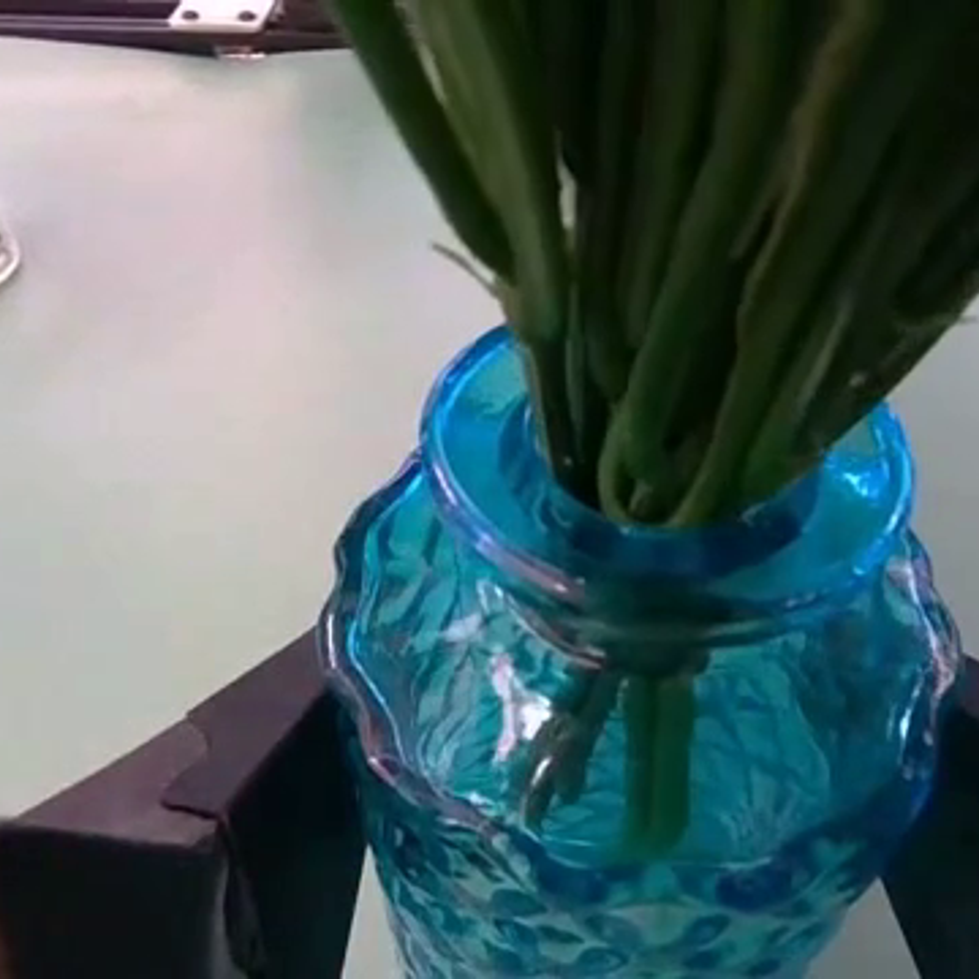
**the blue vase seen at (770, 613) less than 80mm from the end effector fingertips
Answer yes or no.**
Yes

